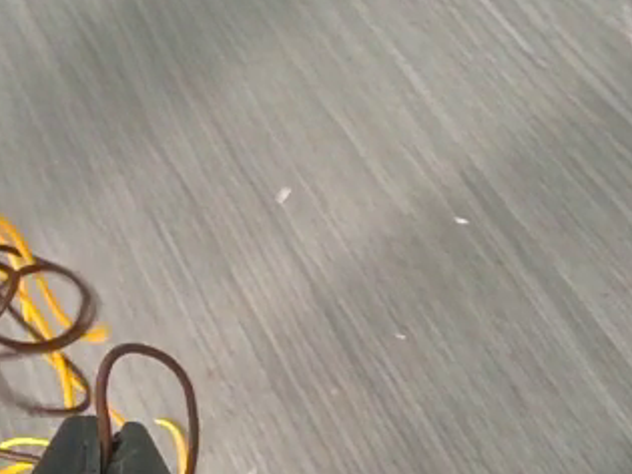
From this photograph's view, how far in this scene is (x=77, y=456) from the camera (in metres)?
0.11

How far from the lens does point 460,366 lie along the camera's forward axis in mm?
304

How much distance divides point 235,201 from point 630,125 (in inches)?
5.52

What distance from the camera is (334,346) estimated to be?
12.66 inches

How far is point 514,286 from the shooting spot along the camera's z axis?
1.013ft

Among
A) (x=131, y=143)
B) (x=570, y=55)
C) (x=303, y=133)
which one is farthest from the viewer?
(x=131, y=143)

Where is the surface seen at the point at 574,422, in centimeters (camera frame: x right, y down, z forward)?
(7.8, 5.8, 28.7)

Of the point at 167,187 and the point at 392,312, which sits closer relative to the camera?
the point at 392,312

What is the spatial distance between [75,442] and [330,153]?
24.1 cm

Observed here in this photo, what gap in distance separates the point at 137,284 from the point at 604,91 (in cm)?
18.4

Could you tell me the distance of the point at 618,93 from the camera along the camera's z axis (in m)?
0.32

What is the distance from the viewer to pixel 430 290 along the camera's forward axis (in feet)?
1.04

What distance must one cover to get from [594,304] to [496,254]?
0.04m

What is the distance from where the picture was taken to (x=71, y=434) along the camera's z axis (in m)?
0.13

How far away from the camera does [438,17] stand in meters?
0.36

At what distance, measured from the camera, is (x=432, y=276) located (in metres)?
0.32

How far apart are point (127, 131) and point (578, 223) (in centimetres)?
19.2

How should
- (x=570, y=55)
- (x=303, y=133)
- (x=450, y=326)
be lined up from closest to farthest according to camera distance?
(x=450, y=326) < (x=570, y=55) < (x=303, y=133)

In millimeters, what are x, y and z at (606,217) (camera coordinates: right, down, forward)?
(90, -5, 308)

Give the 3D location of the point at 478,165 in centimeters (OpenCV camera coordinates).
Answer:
(5.4, -2.4, 32.9)

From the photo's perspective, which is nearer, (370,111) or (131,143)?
(370,111)

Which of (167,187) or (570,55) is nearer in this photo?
(570,55)

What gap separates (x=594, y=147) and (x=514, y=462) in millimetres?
108
